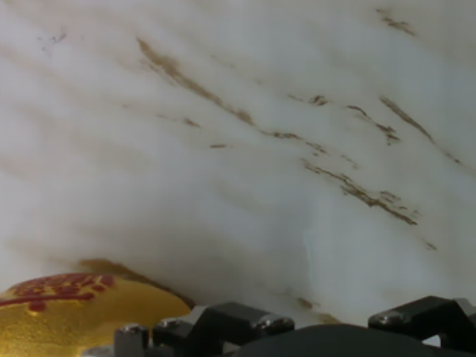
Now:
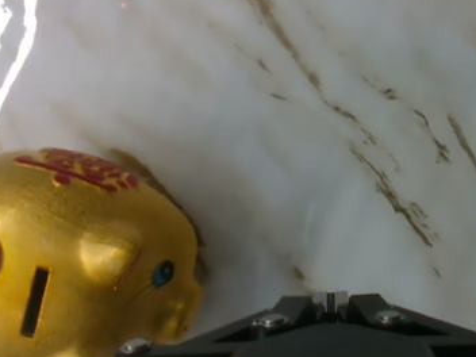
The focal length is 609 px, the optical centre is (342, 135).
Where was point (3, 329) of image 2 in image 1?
out of view
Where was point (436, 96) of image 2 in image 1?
[361, 85]
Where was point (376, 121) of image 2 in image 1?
[317, 130]
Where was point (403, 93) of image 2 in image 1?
[332, 96]
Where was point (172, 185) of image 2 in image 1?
[152, 270]
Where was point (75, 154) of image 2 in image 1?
[43, 279]
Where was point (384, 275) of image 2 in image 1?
[384, 268]
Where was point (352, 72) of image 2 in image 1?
[276, 95]
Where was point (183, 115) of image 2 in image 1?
[135, 200]
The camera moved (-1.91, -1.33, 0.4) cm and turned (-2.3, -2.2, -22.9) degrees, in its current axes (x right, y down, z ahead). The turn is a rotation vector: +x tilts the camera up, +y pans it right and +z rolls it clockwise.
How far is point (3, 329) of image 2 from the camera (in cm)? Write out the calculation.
Same point in image 1: out of view, so can't triangulate
Estimated depth ≈ 30.9 cm
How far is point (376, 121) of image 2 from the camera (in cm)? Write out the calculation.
Same point in image 1: (317, 130)
Lens distortion: small
Without the rotation = (317, 130) rotated by (2.3, 2.2, 22.9) degrees = (349, 101)
Shift in x = 349 − 376 = -27 px
Pixels from centre = 349 − 342 = 7 px
Depth = (focal length × move right − pixels from centre × move ahead) / shift = (609 × (-1.91) − 7 × 0.4) / (-27) = (-1163.19 − 2.8) / (-27) = -1165.99 / (-27) = 43.2 cm
